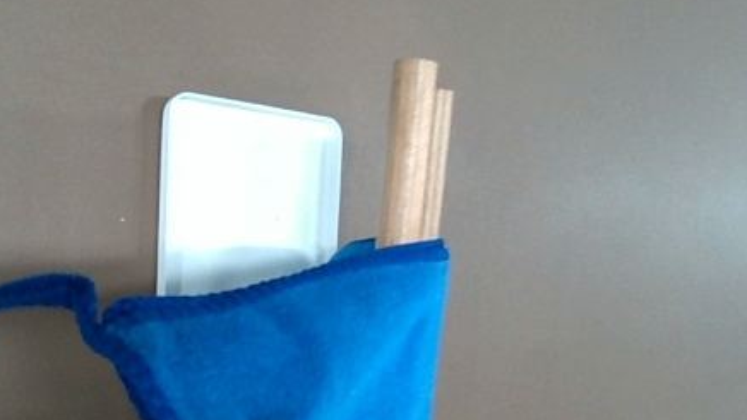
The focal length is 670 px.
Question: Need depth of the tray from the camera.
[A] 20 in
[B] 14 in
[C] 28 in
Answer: B

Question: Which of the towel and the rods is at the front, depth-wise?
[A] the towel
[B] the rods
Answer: A

